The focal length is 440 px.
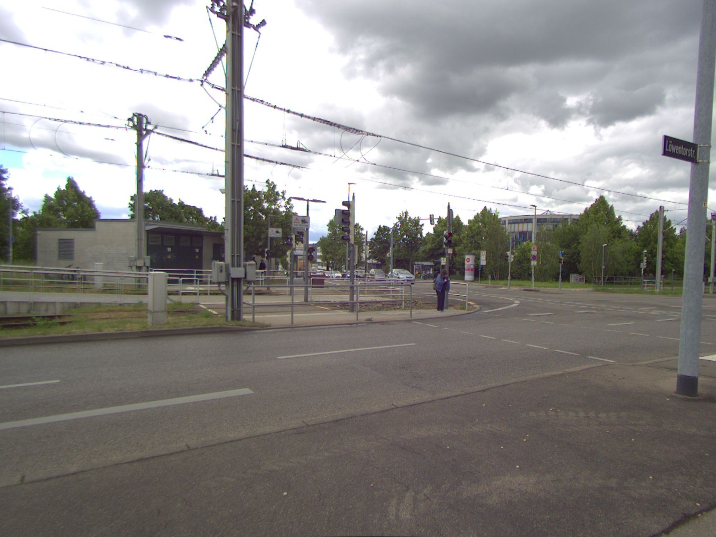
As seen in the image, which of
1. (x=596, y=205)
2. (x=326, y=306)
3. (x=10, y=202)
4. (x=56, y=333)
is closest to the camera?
(x=56, y=333)

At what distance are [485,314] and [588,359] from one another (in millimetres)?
6771

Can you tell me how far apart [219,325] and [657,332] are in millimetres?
10566

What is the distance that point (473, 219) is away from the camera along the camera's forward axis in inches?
2993

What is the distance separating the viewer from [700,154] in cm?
480

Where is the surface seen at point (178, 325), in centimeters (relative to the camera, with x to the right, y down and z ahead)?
(-388, 119, 967)

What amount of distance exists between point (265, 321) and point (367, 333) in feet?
9.03

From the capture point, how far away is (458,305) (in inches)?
676

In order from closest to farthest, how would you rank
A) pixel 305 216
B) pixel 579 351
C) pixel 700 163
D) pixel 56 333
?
pixel 700 163
pixel 579 351
pixel 56 333
pixel 305 216

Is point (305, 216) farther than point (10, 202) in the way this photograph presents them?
No

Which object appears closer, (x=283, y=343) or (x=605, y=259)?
(x=283, y=343)

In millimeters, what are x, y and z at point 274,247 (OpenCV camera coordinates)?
(-6151, -1457, 32819)

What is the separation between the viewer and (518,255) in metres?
69.0

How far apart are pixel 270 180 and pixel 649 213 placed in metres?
60.2

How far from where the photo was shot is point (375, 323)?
11.4 metres

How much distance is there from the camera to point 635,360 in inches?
280

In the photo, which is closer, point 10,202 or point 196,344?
point 196,344

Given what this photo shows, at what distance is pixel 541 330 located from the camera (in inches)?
417

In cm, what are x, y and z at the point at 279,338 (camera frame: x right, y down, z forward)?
(-158, 138, 904)

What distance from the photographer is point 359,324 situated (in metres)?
11.3

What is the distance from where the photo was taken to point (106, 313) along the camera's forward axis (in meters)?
12.8

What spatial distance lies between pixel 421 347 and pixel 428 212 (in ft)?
112

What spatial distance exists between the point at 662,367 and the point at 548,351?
5.80 ft
